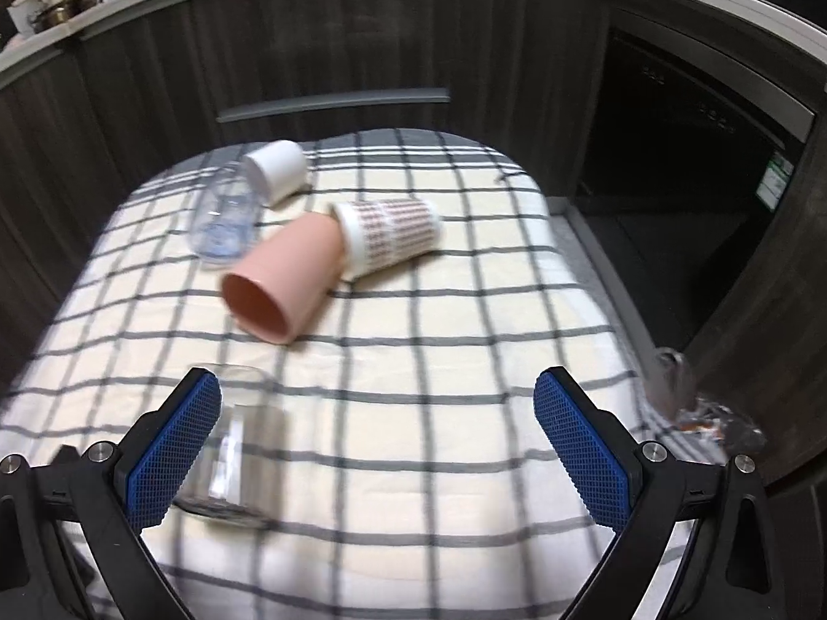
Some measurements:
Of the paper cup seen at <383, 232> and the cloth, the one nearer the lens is the cloth.
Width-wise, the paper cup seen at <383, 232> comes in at 5.5 cm.
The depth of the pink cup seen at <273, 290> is 25.9 cm.
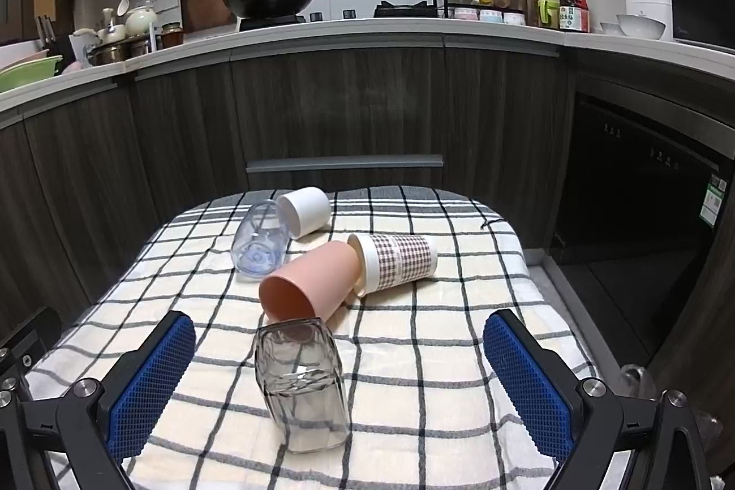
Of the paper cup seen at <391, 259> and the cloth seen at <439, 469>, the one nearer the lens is the cloth.
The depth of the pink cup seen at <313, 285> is 32.1 cm.
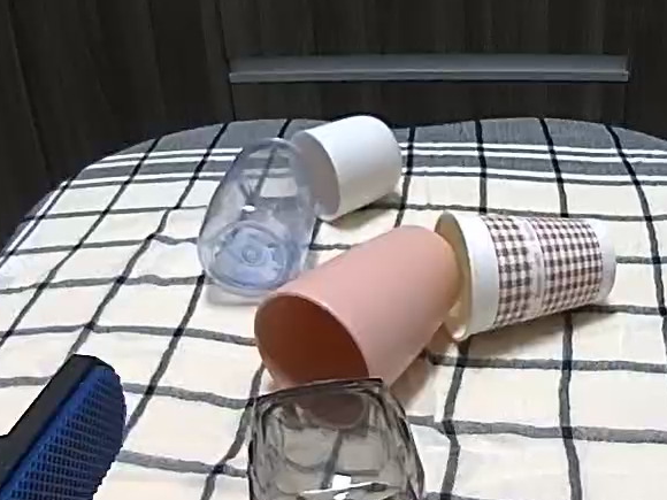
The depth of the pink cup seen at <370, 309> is 32.6 cm.
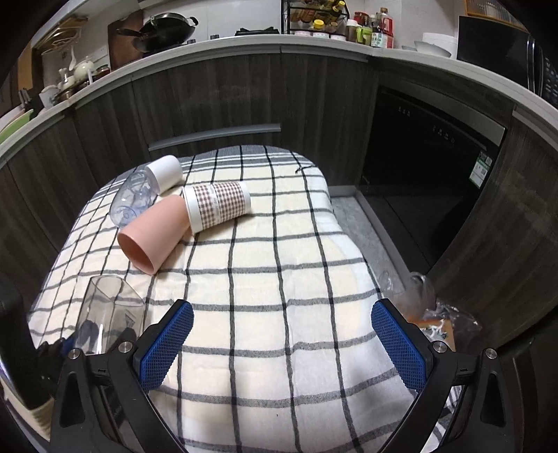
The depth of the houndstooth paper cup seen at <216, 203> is 27.8 cm.
